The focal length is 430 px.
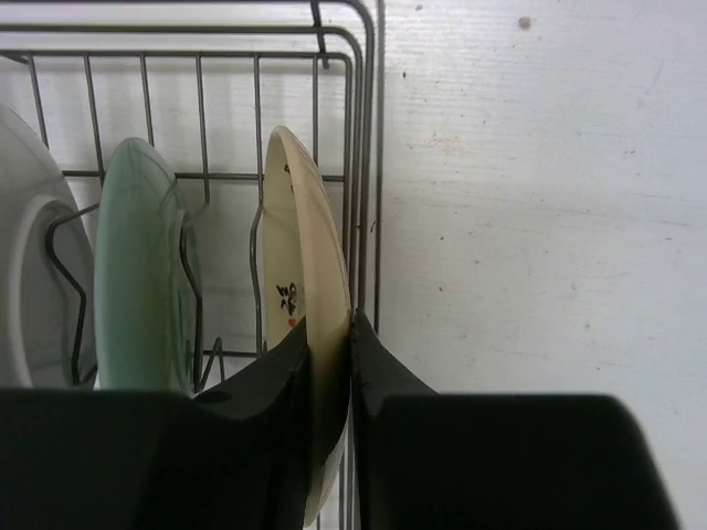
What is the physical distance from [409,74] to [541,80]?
0.235ft

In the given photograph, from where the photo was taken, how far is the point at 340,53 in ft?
0.766

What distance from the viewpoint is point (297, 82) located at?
0.240m

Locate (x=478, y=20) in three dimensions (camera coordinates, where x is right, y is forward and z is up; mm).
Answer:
(66, 226, 133)

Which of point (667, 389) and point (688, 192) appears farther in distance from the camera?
point (667, 389)

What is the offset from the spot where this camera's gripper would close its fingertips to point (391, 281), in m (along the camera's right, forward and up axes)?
(0.030, 0.123, 0.011)

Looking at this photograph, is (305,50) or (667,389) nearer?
(305,50)

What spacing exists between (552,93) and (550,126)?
0.057 ft

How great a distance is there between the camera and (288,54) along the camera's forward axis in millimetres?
234

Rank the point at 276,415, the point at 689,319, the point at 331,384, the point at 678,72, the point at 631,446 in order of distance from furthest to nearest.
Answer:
the point at 689,319, the point at 678,72, the point at 331,384, the point at 276,415, the point at 631,446

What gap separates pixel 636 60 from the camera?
22.7 centimetres

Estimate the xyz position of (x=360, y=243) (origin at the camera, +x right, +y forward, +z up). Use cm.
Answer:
(0.4, 26.6, 1.7)

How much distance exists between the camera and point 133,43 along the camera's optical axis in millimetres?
239

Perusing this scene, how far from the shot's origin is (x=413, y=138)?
0.245m

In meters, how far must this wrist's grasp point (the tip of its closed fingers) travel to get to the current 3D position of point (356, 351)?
0.045

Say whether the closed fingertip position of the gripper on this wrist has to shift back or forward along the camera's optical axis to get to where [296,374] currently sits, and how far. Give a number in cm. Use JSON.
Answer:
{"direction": "back", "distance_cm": 5.9}

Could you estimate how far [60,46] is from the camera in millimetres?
243

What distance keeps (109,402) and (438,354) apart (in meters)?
0.266

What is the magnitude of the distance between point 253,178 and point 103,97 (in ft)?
0.323

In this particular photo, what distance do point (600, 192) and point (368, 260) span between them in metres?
0.140

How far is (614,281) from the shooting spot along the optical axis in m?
0.262

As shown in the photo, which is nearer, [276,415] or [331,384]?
[276,415]

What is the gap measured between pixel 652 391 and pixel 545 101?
20.2 cm

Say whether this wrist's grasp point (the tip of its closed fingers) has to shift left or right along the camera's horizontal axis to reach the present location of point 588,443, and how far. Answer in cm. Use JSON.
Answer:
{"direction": "right", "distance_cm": 2.4}

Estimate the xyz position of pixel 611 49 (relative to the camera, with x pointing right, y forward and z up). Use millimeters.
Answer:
(136, 226, 118)

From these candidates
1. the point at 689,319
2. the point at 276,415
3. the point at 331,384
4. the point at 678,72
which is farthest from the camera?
the point at 689,319

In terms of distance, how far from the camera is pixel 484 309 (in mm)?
273
